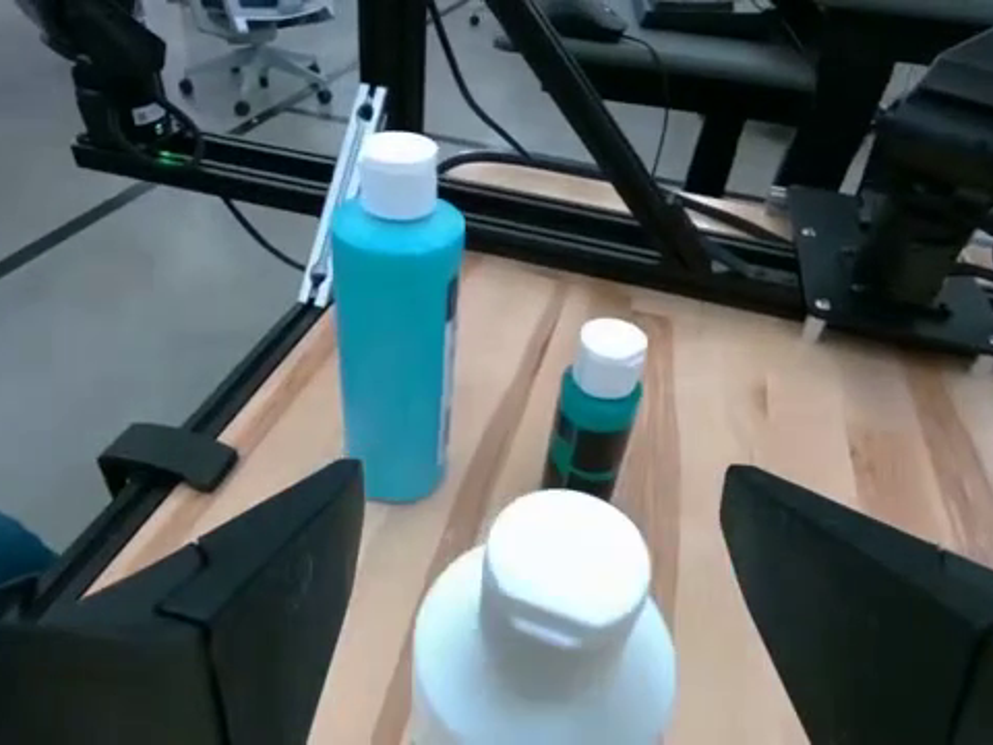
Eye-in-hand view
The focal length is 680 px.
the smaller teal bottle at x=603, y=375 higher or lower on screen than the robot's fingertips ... higher
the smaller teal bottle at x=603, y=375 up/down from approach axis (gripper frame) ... down: 3.8 centimeters
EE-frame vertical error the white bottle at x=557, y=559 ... down: 0.9 centimeters
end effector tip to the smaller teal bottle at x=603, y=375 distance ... 16.1 centimeters
